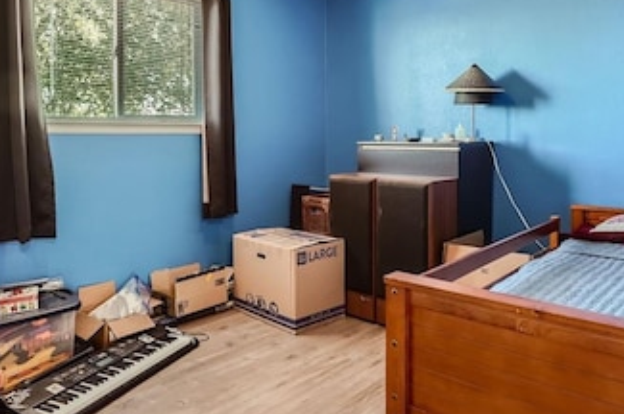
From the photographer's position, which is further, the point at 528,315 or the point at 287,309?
the point at 287,309

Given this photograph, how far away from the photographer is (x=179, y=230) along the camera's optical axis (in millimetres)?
3522

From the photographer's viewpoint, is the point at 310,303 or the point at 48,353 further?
the point at 310,303

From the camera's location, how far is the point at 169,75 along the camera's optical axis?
3405 millimetres

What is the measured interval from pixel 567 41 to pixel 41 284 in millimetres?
3477

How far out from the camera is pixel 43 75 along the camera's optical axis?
2812 mm

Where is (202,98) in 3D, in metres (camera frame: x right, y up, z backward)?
(-0.80, 0.81, -3.54)

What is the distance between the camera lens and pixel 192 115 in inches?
140

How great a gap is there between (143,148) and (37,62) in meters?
0.84

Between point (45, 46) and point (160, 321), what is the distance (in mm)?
1795

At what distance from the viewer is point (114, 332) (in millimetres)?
2926

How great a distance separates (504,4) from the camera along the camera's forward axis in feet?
10.8

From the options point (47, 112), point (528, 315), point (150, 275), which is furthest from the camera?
point (150, 275)

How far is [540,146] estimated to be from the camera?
3.29m

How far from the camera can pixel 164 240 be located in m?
3.44

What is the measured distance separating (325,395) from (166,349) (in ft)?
3.06

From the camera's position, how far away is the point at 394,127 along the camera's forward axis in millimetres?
4018

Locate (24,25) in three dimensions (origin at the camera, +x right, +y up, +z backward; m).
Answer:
(-1.54, 0.98, -2.56)

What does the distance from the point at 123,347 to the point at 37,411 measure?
60 centimetres

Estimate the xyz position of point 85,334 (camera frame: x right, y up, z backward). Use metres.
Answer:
(-1.26, -0.68, -2.92)

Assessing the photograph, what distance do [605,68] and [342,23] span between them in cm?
218

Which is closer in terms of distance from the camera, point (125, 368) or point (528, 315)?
point (528, 315)

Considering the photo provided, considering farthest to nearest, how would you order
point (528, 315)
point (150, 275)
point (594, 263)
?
point (150, 275) → point (594, 263) → point (528, 315)
